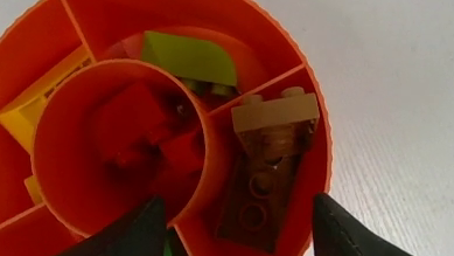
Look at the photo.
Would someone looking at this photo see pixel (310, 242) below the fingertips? Yes
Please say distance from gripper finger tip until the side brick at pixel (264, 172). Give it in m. Approximately 0.053 m
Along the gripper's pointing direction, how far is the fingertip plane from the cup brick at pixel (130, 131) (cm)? Approximately 4.1 cm
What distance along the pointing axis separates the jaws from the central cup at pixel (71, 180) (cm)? Approximately 2.0 cm
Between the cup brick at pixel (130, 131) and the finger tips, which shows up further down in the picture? The finger tips
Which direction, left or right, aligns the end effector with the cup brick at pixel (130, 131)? Left
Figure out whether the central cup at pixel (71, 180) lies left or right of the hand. Left
